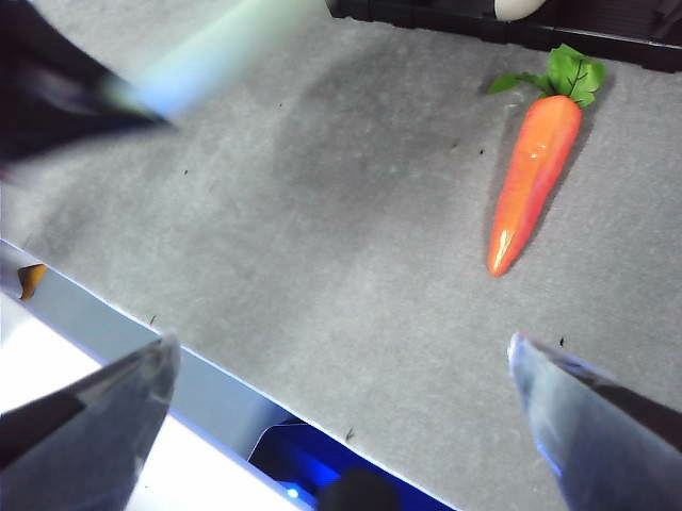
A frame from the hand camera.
In the photo, the carrot seen at (x=550, y=127) is found to the right of the gripper.
Projected onto the approach axis, the distance from the fingertips to the carrot seen at (x=550, y=127) comes to 242 mm.
